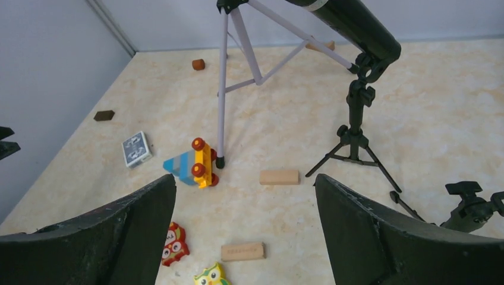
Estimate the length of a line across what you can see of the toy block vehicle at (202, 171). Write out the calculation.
Actual size ≈ 9.9 cm
Edges: (183, 153), (216, 184)
Apparent size = √((216 − 183)² + (184 − 153)²) = 45 px
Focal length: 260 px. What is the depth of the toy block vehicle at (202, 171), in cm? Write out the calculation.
Depth = focal length × actual size / apparent size = 260 × 9.9 / 45 = 57.2 cm
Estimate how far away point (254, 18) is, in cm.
72.9
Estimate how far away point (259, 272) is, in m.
0.419
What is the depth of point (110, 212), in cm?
8.8
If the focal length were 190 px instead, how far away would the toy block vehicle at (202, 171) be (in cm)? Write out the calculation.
Depth = focal length × actual size / apparent size = 190 × 9.9 / 45 = 41.8 cm
